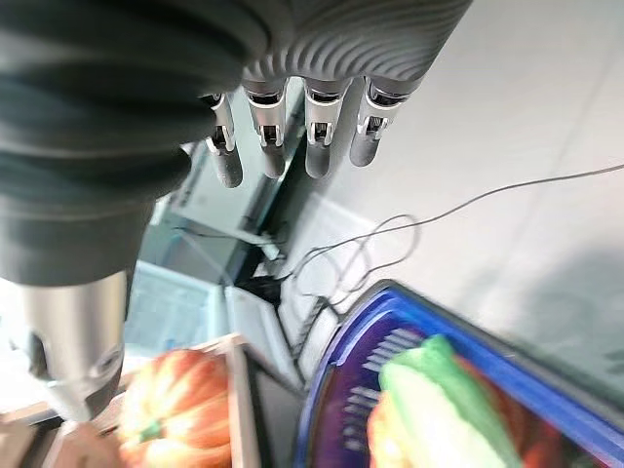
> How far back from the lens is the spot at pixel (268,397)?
It's roughly 598 mm from the lens.
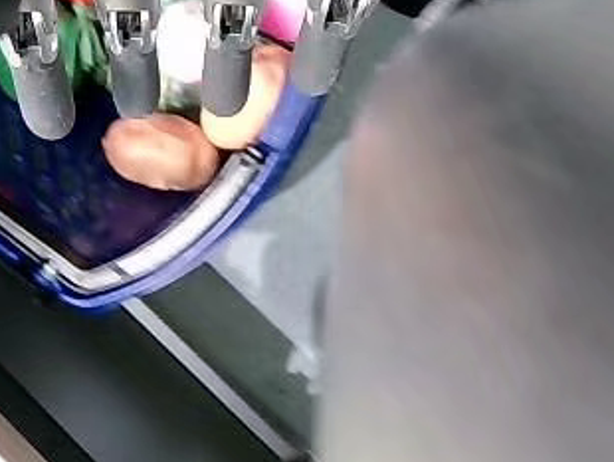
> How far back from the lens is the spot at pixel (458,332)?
It's roughly 129 mm from the lens.
